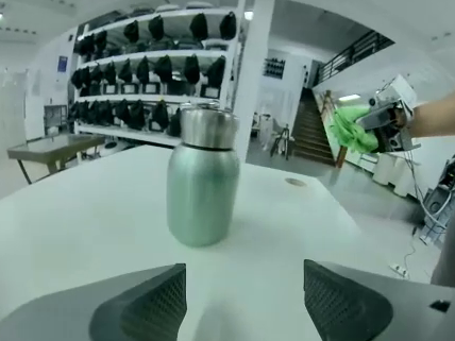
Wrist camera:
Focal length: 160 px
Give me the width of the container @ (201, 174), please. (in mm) 70 mm
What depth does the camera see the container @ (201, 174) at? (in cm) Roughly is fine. 14 cm
